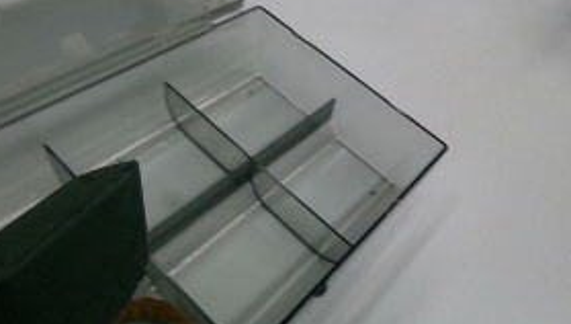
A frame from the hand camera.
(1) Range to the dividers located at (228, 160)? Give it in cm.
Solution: 21.4
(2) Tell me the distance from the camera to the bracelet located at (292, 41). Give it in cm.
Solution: Not in view.
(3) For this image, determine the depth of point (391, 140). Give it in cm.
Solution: 21.7
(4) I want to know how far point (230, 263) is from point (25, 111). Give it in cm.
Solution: 10.0
